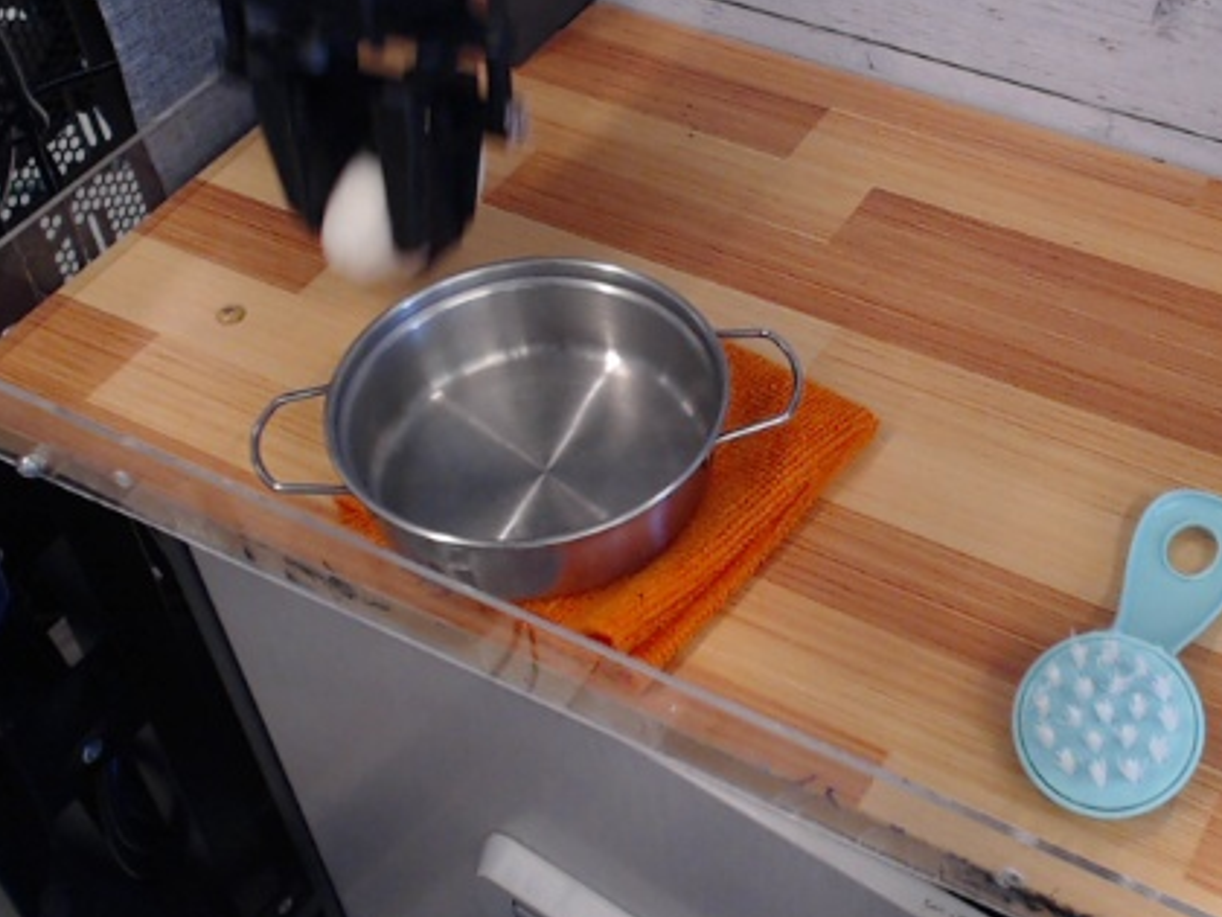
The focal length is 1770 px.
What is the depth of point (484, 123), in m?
0.456
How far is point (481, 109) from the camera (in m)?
0.454
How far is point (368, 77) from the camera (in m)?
0.470
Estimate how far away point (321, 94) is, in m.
0.481
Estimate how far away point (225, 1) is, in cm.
48.5
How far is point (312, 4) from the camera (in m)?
0.457
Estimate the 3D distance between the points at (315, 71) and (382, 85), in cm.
2.4
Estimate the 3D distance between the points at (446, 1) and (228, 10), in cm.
6.7
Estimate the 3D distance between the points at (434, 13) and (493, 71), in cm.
2.7
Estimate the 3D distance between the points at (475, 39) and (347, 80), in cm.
4.8
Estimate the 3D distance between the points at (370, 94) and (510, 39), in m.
0.050
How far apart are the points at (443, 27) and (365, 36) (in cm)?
2.1
